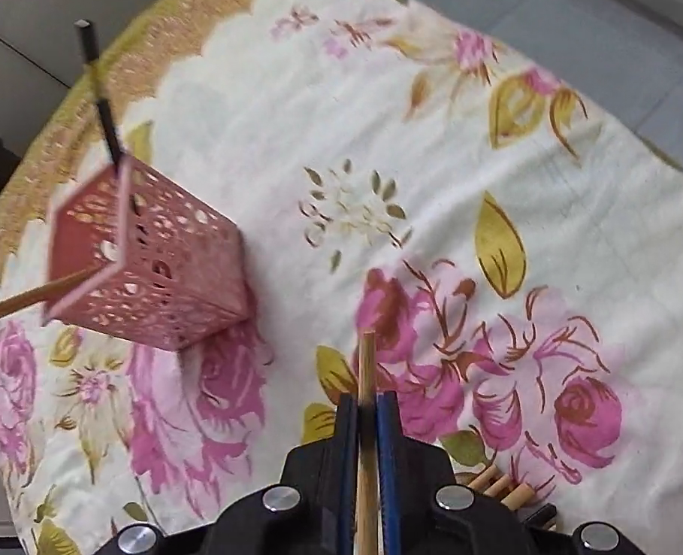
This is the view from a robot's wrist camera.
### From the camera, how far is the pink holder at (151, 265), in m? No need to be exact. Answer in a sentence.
From the viewpoint of this photo, the pink holder at (151, 265) is 0.20 m away.

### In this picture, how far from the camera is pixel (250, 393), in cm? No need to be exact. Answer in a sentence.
The camera is separated from pixel (250, 393) by 25 cm.

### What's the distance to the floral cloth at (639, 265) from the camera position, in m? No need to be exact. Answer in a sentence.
From the viewpoint of this photo, the floral cloth at (639, 265) is 0.18 m away.

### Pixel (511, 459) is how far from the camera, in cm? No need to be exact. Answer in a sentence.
Seen from the camera, pixel (511, 459) lies at a depth of 18 cm.

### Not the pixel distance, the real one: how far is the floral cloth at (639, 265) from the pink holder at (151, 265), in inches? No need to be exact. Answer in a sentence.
The floral cloth at (639, 265) and the pink holder at (151, 265) sit about 9 in from each other.

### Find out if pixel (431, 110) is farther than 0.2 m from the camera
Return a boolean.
True

